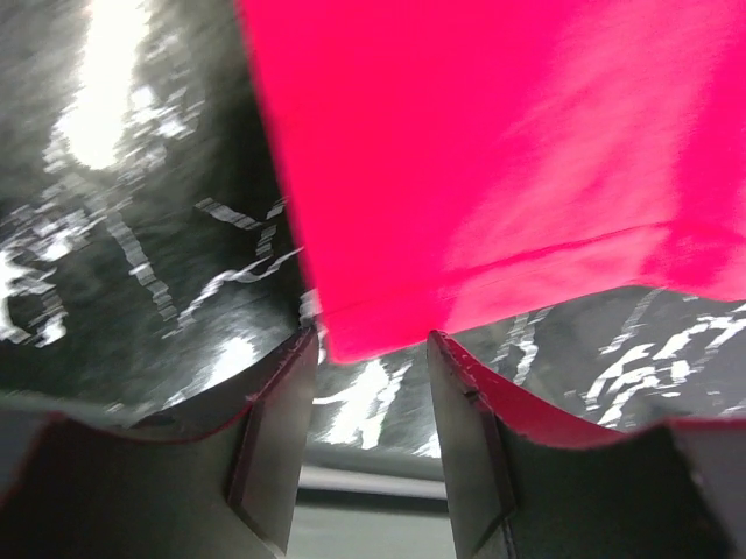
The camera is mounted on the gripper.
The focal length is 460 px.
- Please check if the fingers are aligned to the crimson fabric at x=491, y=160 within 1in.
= No.
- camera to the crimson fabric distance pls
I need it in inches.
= 5.0
